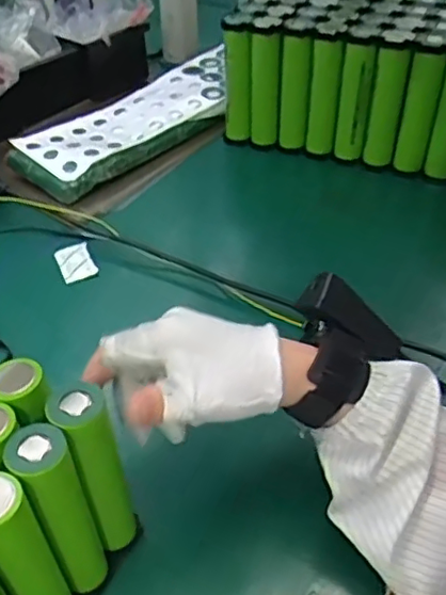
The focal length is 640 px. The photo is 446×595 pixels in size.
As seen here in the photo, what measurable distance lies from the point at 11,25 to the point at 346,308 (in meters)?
0.67

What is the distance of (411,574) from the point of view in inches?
14.73

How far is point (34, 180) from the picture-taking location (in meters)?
0.74

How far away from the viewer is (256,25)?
693 millimetres

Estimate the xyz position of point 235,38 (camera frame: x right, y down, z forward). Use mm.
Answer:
(9, -260, 703)

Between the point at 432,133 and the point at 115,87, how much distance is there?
445 mm

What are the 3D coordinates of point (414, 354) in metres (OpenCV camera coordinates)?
(0.149, 0.048, 0.520)

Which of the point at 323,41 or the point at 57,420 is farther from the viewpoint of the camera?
the point at 323,41

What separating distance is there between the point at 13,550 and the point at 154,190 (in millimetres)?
496

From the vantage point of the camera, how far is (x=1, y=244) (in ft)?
2.22

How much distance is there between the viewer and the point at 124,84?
0.92 m

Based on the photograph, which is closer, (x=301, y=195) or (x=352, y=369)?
(x=352, y=369)

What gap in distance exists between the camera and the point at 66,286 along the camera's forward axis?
635 mm

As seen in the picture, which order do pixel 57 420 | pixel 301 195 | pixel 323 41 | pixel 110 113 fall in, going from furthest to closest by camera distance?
1. pixel 110 113
2. pixel 301 195
3. pixel 323 41
4. pixel 57 420

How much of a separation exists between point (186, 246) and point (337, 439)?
0.39 meters

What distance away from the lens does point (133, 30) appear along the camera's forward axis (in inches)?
34.18

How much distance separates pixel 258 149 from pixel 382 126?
14.7cm

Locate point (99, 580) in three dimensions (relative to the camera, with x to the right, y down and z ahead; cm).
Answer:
(-8.0, 18.3, 39.1)

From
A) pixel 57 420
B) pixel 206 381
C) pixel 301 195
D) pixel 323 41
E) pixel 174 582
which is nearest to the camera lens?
pixel 57 420

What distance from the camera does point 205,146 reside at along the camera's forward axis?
30.81 inches

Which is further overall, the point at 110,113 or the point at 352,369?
the point at 110,113

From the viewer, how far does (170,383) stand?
1.174ft

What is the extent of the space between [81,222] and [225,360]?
344 mm
